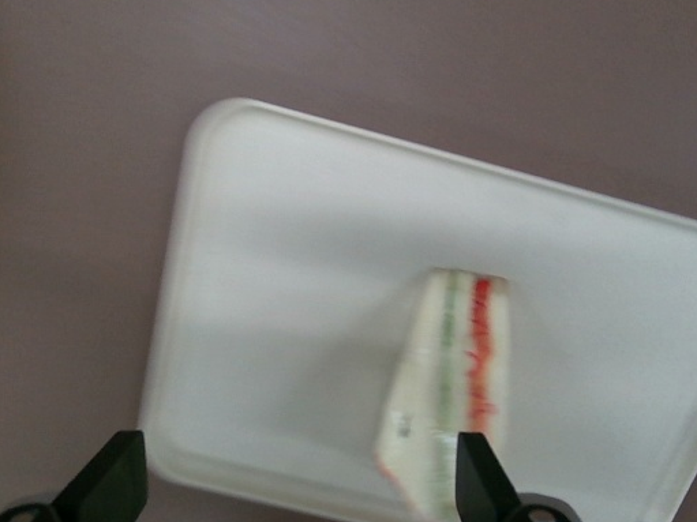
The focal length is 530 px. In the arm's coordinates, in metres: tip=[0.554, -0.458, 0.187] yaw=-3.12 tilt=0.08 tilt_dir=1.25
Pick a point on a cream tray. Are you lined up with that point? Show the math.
Cream tray: at (288, 250)
Where the gripper would land: (331, 285)
Error right in the picture ≈ -0.026 m
Error up in the picture ≈ 0.024 m
Picture right, in the arm's axes = (cos(yaw), sin(yaw)) = (cos(-3.12), sin(-3.12)) = (-1.000, -0.022)
Picture up, in the arm's axes = (-sin(yaw), cos(yaw)) = (0.022, -1.000)
Move = error right × picture right + error up × picture up = -0.026 × (-1.000, -0.022) + 0.024 × (0.022, -1.000) = (0.027, -0.023) m
Goal = tip + move = (0.554, -0.458) + (0.027, -0.023) = (0.581, -0.481) m
Length of the move = √(0.027² + (-0.023)²) = 0.035 m
Lined up (within 0.02 m)? 0.035 ≥ 0.02, so no
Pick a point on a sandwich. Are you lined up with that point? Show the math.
Sandwich: at (450, 372)
Where the gripper would land: (331, 285)
Error right in the picture ≈ 0.076 m
Error up in the picture ≈ -0.056 m
Picture right, in the arm's axes = (cos(yaw), sin(yaw)) = (cos(-3.12), sin(-3.12)) = (-1.000, -0.022)
Picture up, in the arm's axes = (-sin(yaw), cos(yaw)) = (0.022, -1.000)
Move = error right × picture right + error up × picture up = 0.076 × (-1.000, -0.022) + (-0.056) × (0.022, -1.000) = (-0.077, 0.054) m
Goal = tip + move = (0.554, -0.458) + (-0.077, 0.054) = (0.477, -0.404) m
Length of the move = √((-0.077)² + 0.054²) = 0.094 m
Lined up (within 0.02 m)? 0.094 ≥ 0.02, so no
